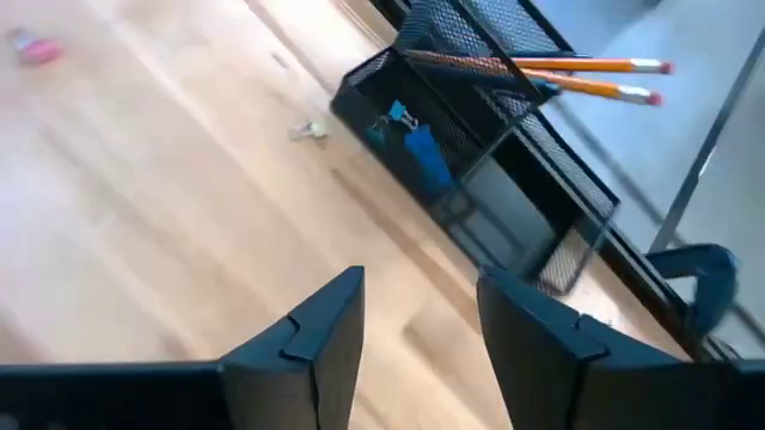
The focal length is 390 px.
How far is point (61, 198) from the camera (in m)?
0.203
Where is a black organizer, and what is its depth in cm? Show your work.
Location: (521, 207)
Edges: (403, 26), (601, 239)
Span in pixels = √((601 − 403)² + (239 − 26)²) = 291 px
Real span ≈ 23.5 cm
Depth = focal length × real span ÷ span in pixels = 390 × 23.5 ÷ 291 = 31.5 cm
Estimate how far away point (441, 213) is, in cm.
28.9
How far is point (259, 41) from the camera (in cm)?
27.6
